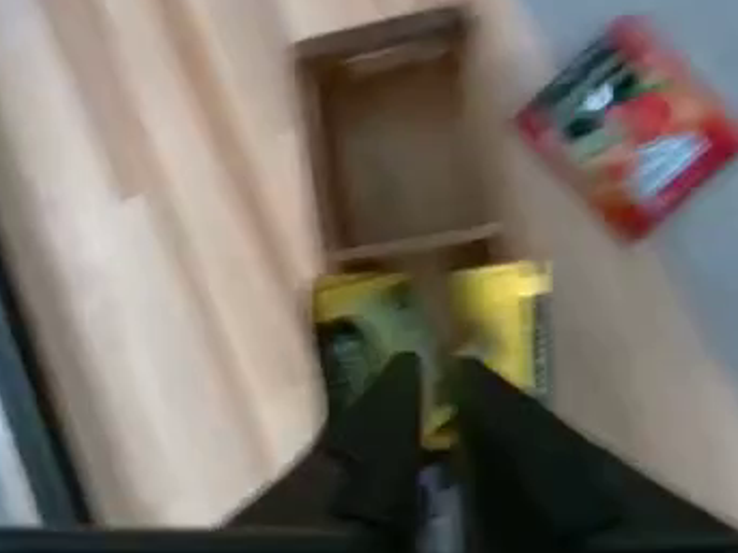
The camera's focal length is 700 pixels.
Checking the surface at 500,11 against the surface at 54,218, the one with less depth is the surface at 500,11.
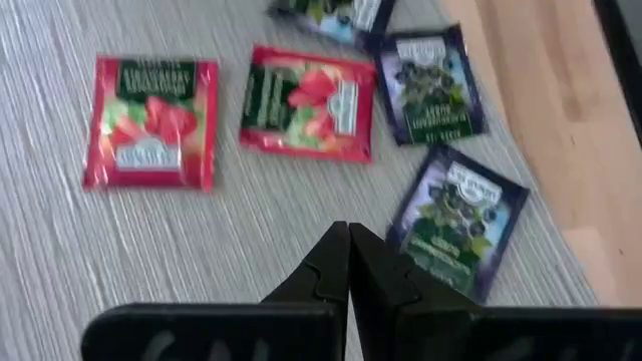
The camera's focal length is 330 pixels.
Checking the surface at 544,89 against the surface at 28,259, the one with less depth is the surface at 28,259.
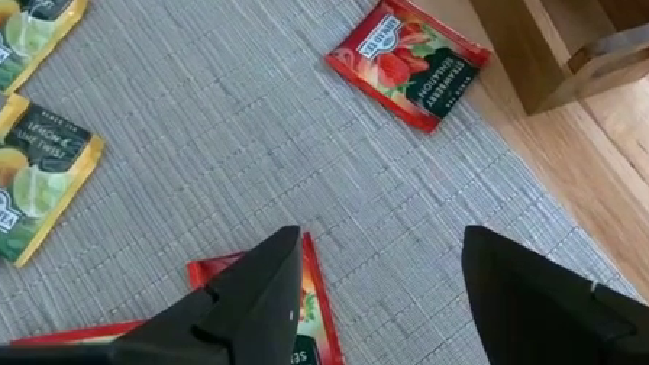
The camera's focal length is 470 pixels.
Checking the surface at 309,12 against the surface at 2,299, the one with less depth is the surface at 2,299.
